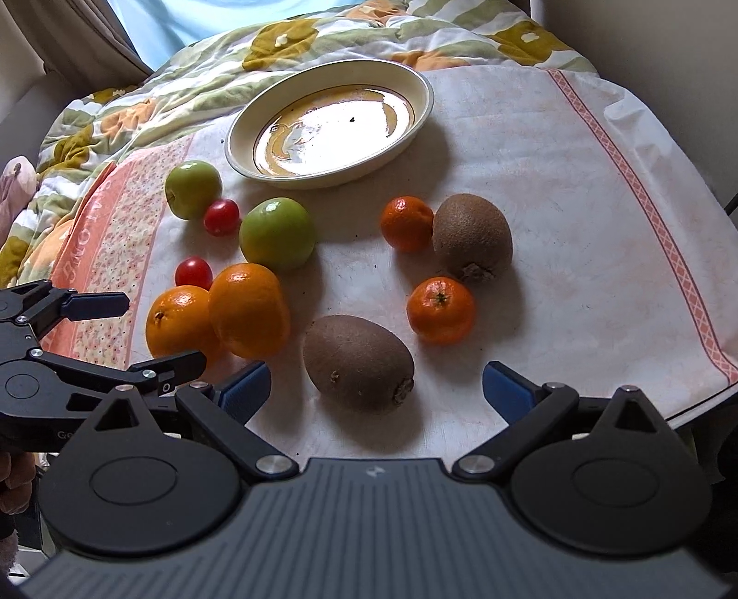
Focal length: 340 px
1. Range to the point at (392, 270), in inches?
9.1 in
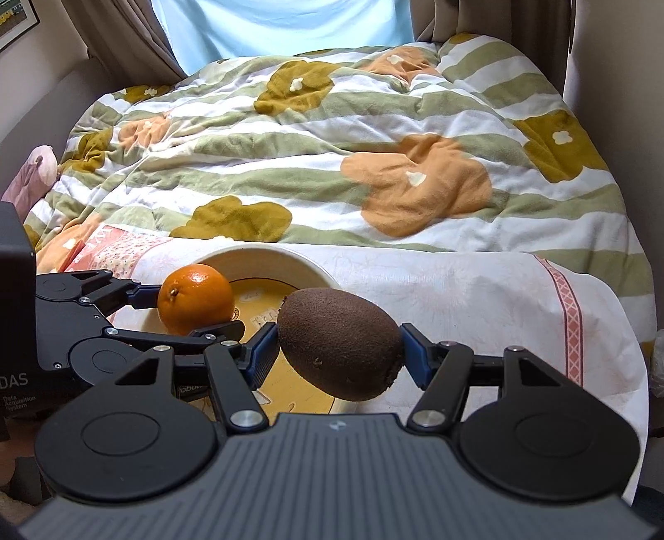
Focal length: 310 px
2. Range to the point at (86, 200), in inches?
30.1 in
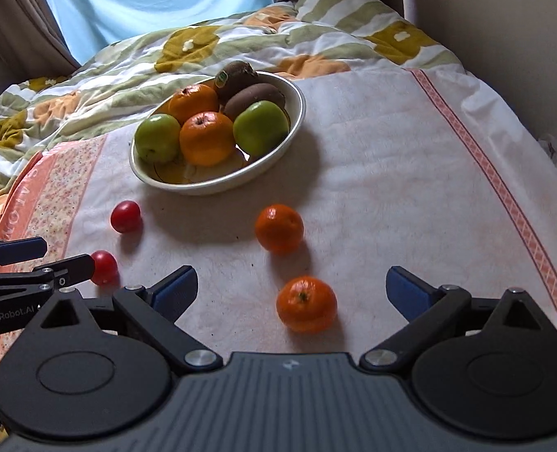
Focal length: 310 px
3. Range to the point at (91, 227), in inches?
11.7 in
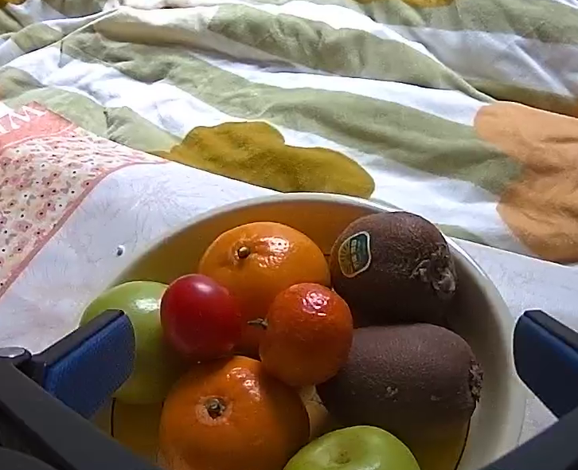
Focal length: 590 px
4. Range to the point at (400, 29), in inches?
29.7 in
